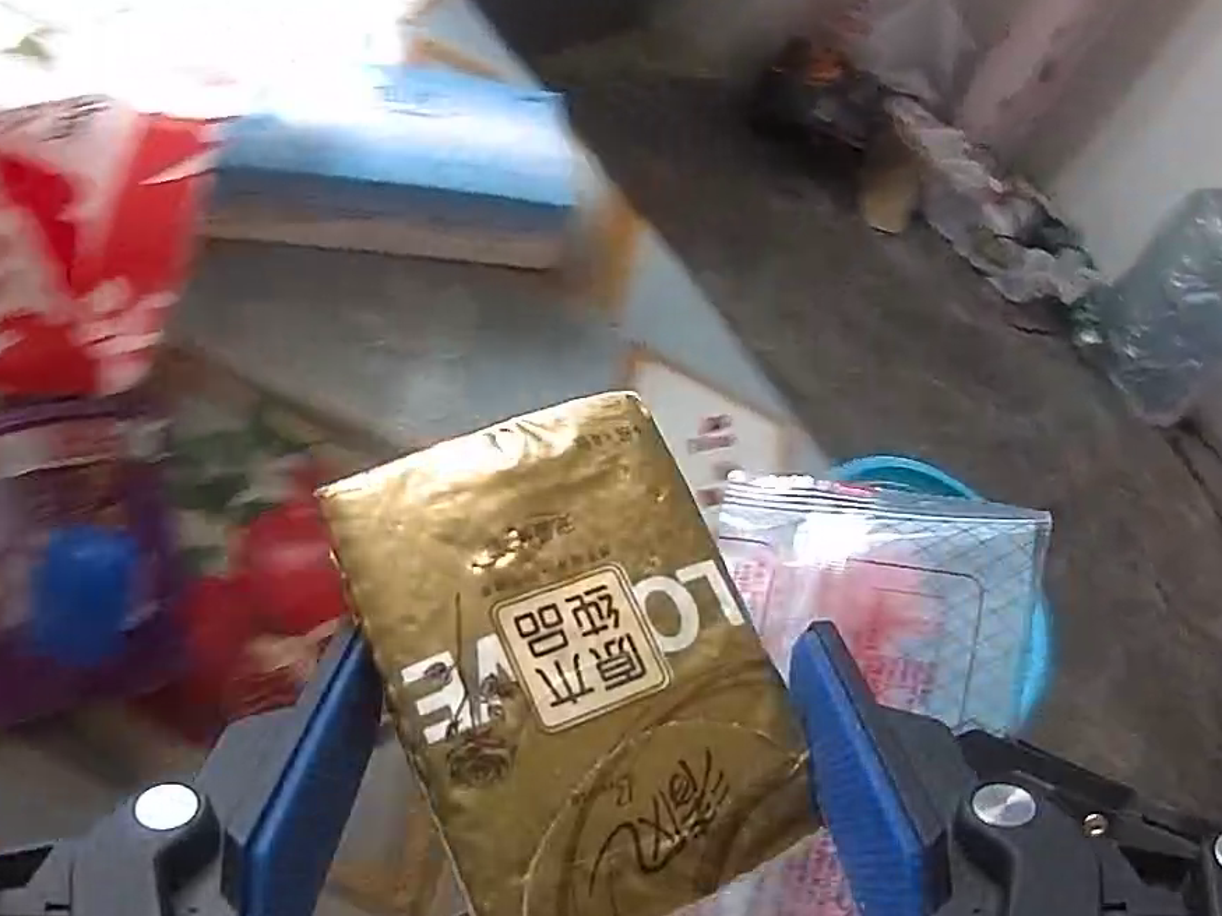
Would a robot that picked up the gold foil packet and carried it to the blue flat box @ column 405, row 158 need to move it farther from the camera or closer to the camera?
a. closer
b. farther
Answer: b. farther
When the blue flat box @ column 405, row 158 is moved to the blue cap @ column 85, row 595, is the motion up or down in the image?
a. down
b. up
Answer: a. down
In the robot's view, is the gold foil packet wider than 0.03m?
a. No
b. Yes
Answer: b. Yes
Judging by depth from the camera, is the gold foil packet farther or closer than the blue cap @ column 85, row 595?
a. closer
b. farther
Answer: a. closer
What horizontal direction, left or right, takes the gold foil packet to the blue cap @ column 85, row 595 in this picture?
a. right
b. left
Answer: b. left
